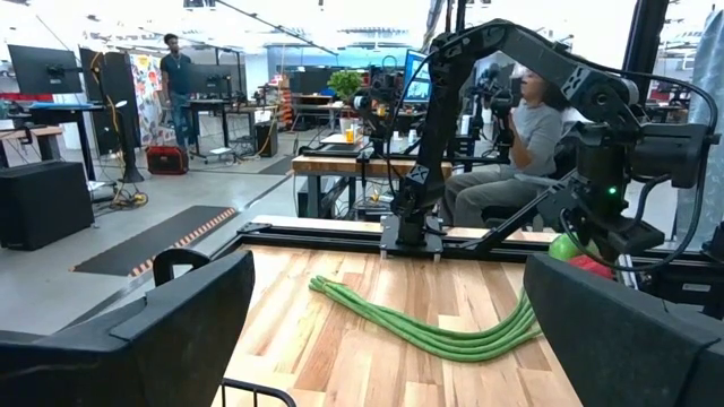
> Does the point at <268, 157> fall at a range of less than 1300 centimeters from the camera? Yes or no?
Yes
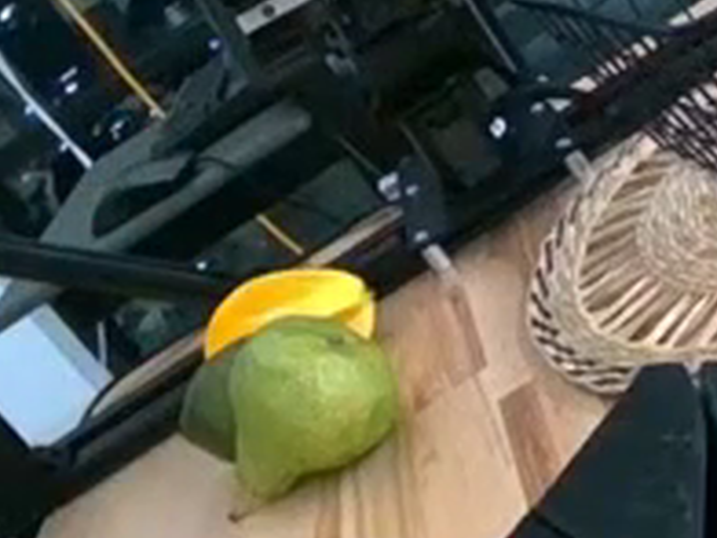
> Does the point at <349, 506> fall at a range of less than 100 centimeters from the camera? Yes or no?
Yes
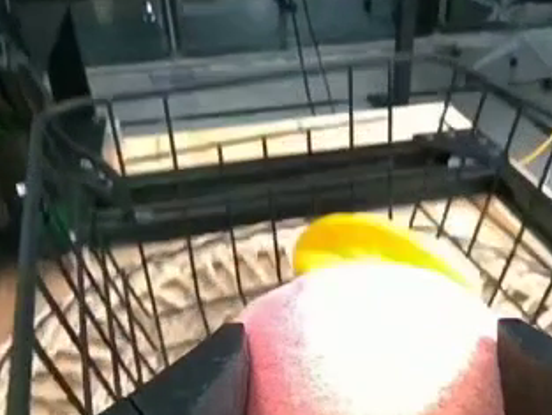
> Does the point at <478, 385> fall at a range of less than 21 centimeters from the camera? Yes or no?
Yes
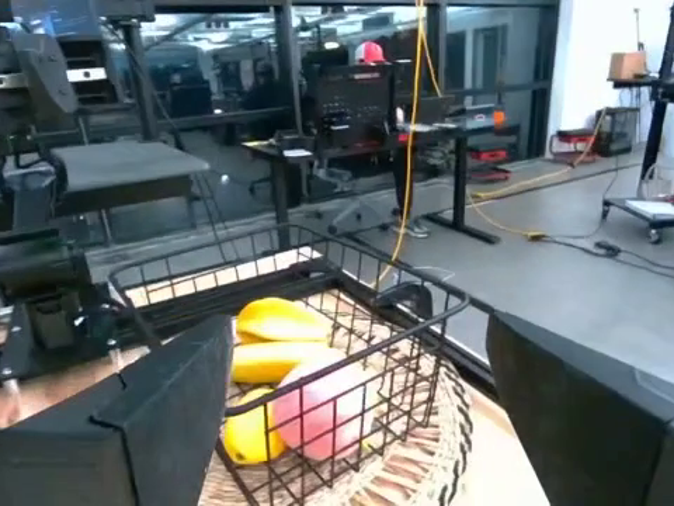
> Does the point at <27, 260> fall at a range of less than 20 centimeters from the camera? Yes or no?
No
